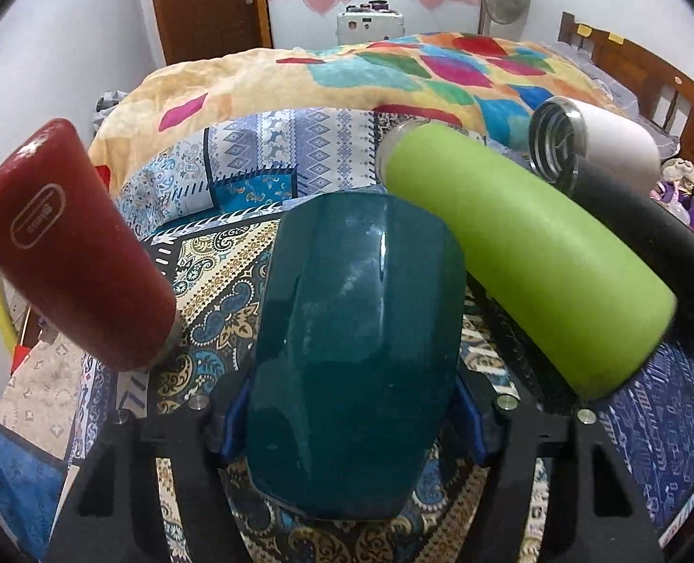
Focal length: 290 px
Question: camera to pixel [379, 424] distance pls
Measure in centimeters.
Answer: 6.3

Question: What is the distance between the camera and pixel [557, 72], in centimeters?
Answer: 53.8

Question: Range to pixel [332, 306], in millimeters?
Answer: 68

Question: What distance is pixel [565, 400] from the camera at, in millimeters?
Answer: 101

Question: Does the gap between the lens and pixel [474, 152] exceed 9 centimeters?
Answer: Yes

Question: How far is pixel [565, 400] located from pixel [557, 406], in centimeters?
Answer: 0.6

